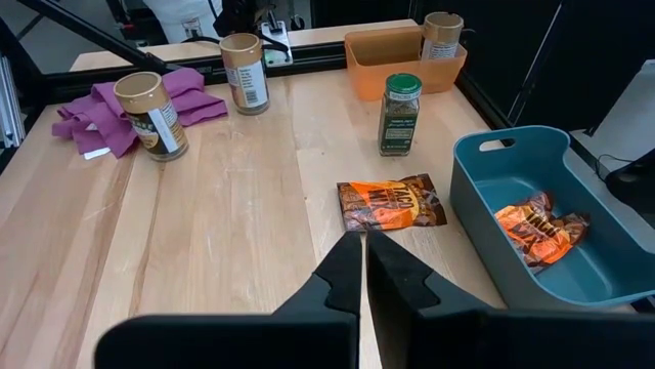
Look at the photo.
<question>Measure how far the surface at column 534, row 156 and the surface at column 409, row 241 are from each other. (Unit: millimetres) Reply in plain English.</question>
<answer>The estimated distance from the surface at column 409, row 241 to the surface at column 534, row 156 is 191 mm.</answer>
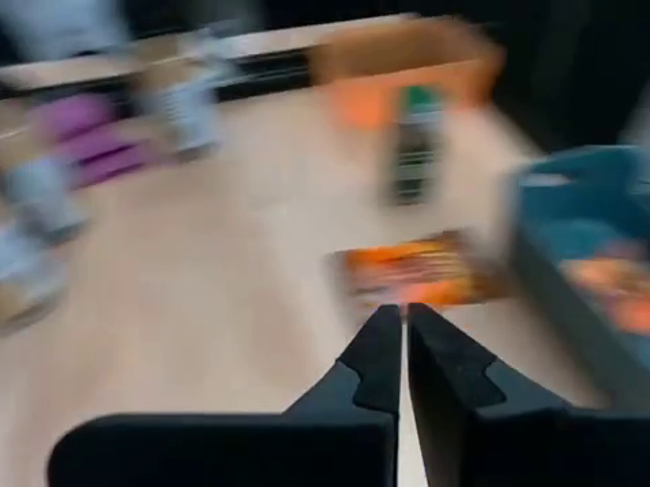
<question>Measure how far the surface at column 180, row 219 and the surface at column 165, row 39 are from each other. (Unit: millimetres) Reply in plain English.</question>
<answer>The estimated distance from the surface at column 165, row 39 to the surface at column 180, row 219 is 189 mm.</answer>
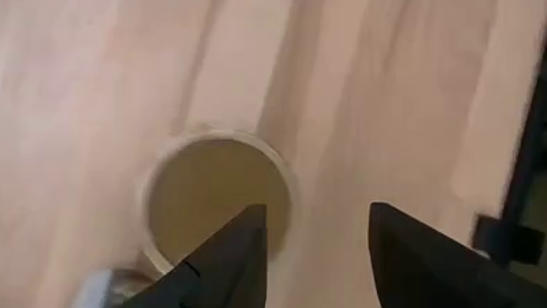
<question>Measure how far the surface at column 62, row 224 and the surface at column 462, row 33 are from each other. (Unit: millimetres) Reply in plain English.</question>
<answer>The estimated distance from the surface at column 462, row 33 to the surface at column 62, row 224 is 275 mm.</answer>
